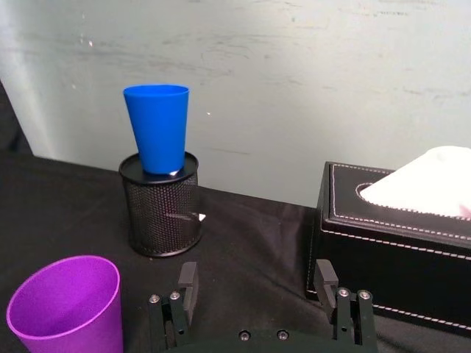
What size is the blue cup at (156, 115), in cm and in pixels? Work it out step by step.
Real size ≈ 9.6 cm
Opposite edges: (156, 84), (156, 173)
Size in the image = 173 − 84 = 89 px
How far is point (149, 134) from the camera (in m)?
0.27
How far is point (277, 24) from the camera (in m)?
0.57
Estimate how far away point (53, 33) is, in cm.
74.4
